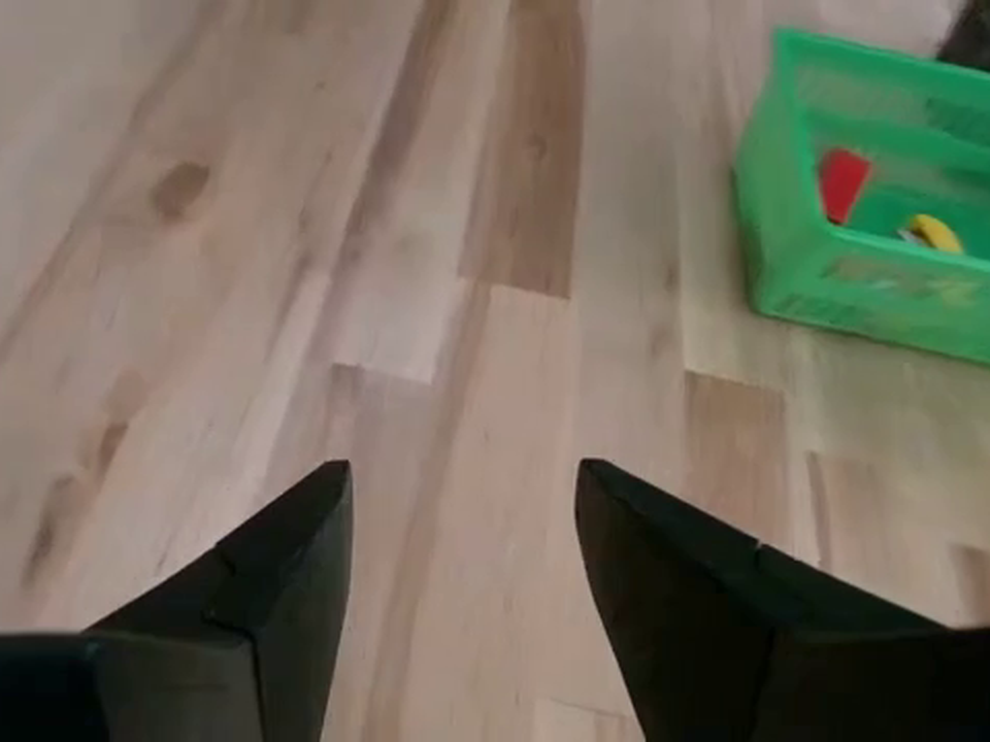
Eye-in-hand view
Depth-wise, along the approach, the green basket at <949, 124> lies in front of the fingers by 20.0 cm.
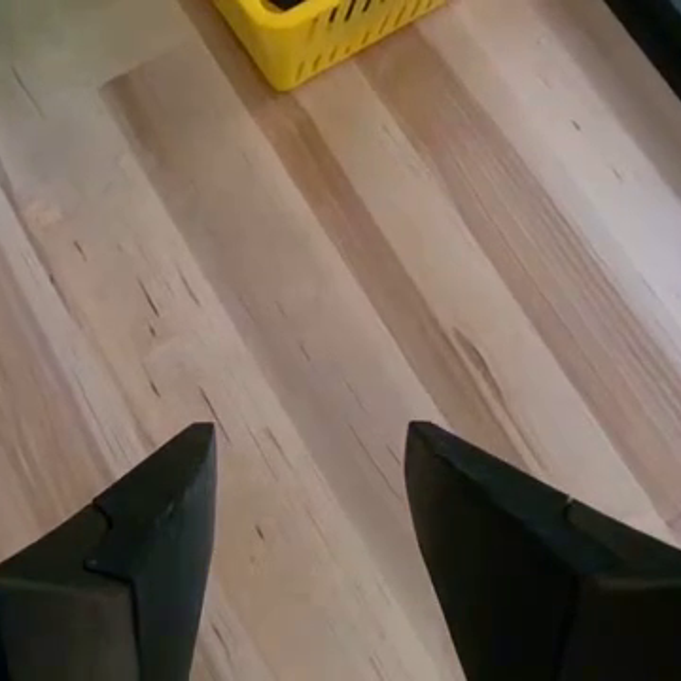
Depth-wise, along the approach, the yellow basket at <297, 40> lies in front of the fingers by 10.7 cm.
